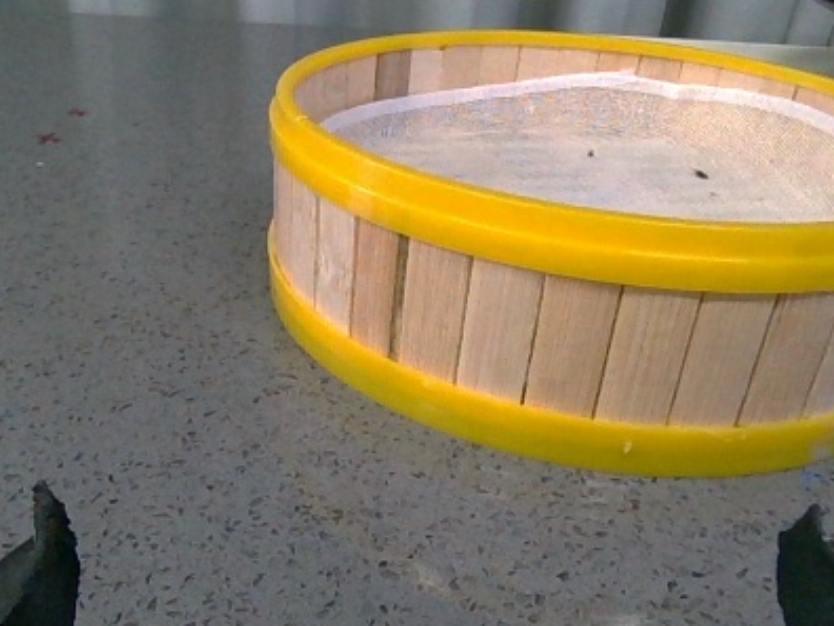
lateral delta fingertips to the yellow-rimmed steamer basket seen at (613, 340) 0.055m to the right.
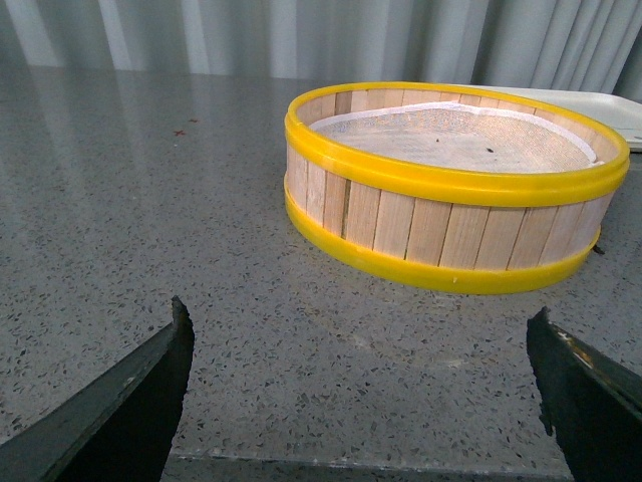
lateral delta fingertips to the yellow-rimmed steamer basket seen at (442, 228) 0.052m to the right.
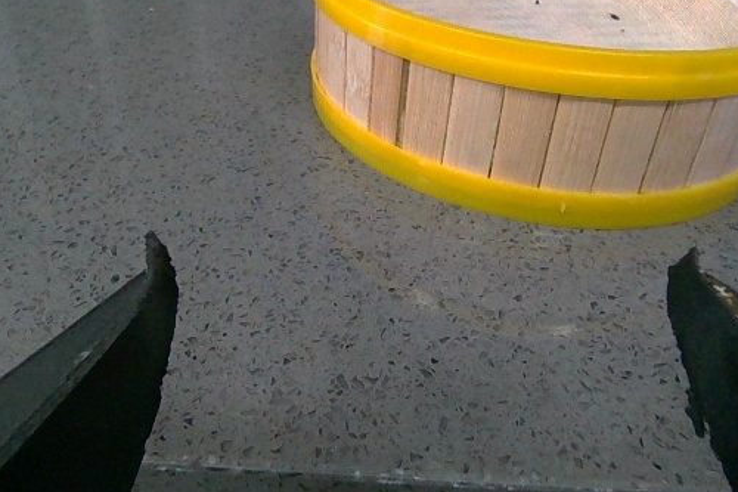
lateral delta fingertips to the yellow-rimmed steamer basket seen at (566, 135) 0.059m to the right.
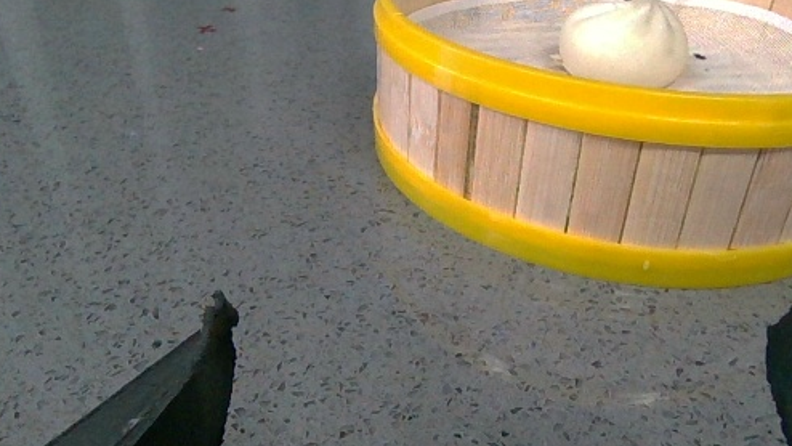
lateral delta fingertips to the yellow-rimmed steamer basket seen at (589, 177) 0.039m to the right.
